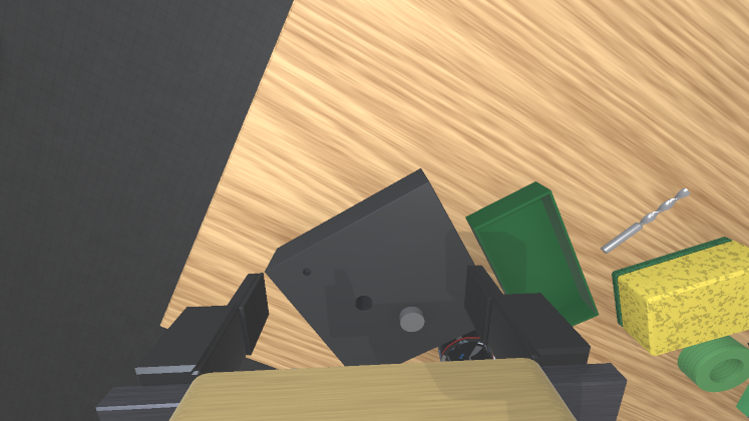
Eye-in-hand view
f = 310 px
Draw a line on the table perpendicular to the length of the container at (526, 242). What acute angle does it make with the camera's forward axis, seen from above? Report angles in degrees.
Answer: 60
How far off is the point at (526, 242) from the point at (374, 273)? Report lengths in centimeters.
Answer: 13.5
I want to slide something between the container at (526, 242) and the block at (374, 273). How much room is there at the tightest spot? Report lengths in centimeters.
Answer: 1.1
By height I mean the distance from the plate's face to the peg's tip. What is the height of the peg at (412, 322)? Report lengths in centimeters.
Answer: 0.7
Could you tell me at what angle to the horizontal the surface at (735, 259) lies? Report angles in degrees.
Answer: 90
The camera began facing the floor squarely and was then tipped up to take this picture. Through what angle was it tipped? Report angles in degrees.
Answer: 23
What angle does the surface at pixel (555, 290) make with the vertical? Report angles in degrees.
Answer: 90
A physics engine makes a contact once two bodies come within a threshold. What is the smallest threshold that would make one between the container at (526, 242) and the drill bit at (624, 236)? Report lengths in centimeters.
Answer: 2.8
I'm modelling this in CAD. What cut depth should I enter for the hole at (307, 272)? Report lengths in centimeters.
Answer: 0.4
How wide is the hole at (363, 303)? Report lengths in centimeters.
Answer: 1.4
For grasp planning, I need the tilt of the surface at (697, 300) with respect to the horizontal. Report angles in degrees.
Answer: 0
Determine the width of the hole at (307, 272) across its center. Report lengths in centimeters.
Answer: 0.6
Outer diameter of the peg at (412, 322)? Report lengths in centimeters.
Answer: 1.9
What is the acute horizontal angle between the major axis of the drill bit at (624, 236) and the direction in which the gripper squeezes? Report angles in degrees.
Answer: 44
